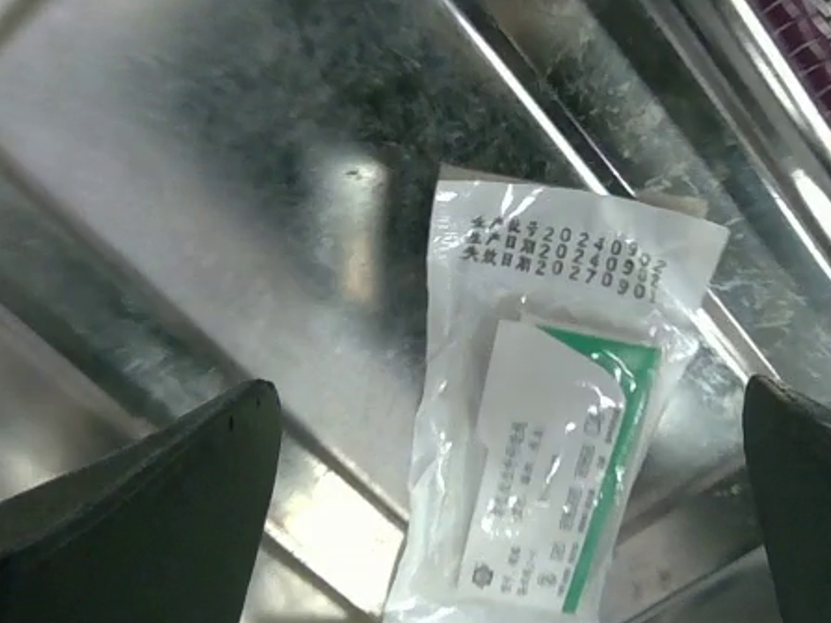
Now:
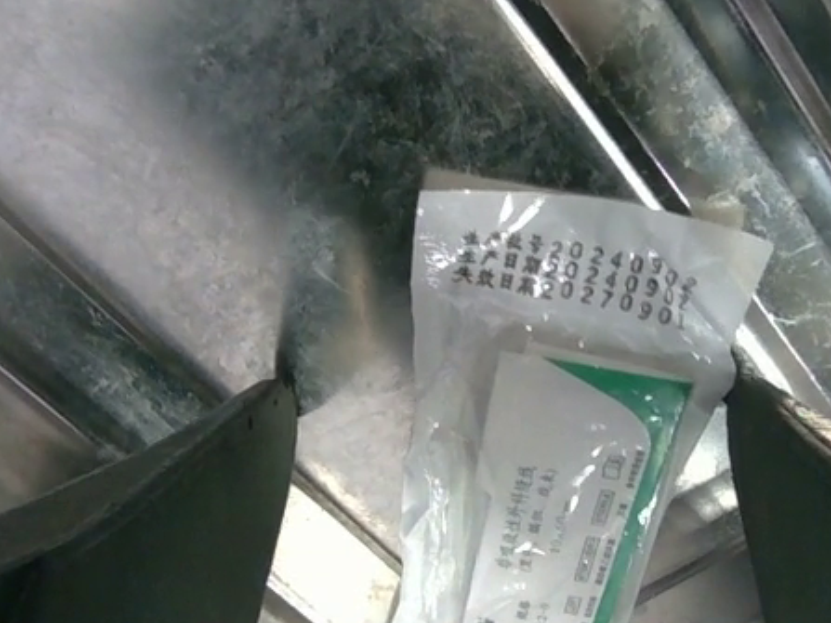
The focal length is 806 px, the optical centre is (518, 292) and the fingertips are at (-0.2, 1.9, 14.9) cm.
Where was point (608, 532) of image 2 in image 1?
[589, 483]
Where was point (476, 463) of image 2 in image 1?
[476, 419]
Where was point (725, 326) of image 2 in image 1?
[690, 300]
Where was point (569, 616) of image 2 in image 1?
[555, 562]
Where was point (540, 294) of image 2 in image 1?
[534, 271]
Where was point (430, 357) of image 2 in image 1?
[440, 325]
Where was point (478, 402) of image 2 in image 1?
[479, 365]
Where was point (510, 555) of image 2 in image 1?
[503, 504]
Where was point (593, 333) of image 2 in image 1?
[579, 306]
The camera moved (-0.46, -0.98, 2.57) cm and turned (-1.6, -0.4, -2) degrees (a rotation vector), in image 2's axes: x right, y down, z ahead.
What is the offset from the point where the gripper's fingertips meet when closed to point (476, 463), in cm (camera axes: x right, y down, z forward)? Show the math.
Same point in image 1: (476, 419)
Lens distortion: small
Without the rotation = (476, 419) rotated by (1.6, 0.4, 2) degrees = (478, 395)
Disparity in y = 395 - 463 = -68 px
Pixels from centre = 395 - 292 = 103 px
Depth = (focal length * move down - pixels from centre * move ahead) / disparity = (806 * (-0.98) - 103 * 2.57) / (-68) = (-789.88 - 264.71) / (-68) = -1054.59 / (-68) = 15.5 cm
Right of the camera = (x - centre x) * depth / focal length = (476 - 518) * 15.5 / 806 = -0.8 cm
Down from the camera = (y - centre y) * depth / focal length = (463 - 292) * 15.5 / 806 = 3.3 cm
From the fingertips = (right, down, depth) - fingertips = (-0.8, 3.3, 15.5) - (-0.2, 1.9, 14.9) = (-0.6, 1.4, 0.6) cm
Would closing now pinch that exact spot? maybe
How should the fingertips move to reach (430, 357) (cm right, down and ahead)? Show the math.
Same point in image 1: (440, 325)
Lens distortion: small
Without the rotation = (440, 325) rotated by (1.6, 0.4, 2) degrees = (445, 300)
Disparity in y = 300 - 357 = -57 px
Pixels from centre = 300 - 292 = 8 px
Depth = (focal length * move down - pixels from centre * move ahead) / disparity = (806 * (-0.98) - 8 * 2.57) / (-57) = (-789.88 - 20.56) / (-57) = -810.44 / (-57) = 14.2 cm
Right of the camera = (x - centre x) * depth / focal length = (430 - 518) * 14.2 / 806 = -1.6 cm
Down from the camera = (y - centre y) * depth / focal length = (357 - 292) * 14.2 / 806 = 1.1 cm
From the fingertips = (right, down, depth) - fingertips = (-1.6, 1.1, 14.2) - (-0.2, 1.9, 14.9) = (-1.4, -0.8, -0.7) cm
Would closing now pinch that exact spot? maybe
